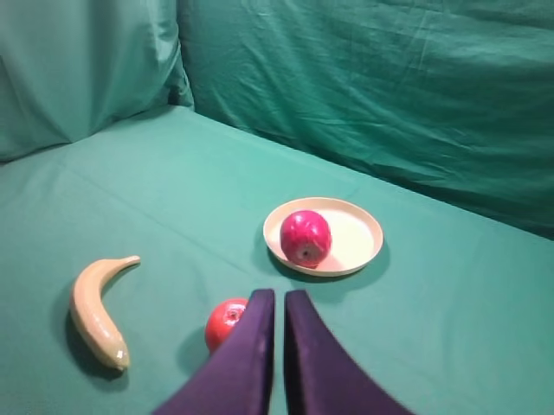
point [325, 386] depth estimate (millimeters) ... 73
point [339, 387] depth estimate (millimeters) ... 73
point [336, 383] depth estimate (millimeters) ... 74
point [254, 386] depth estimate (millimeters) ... 74
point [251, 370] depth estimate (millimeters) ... 78
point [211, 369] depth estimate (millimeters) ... 79
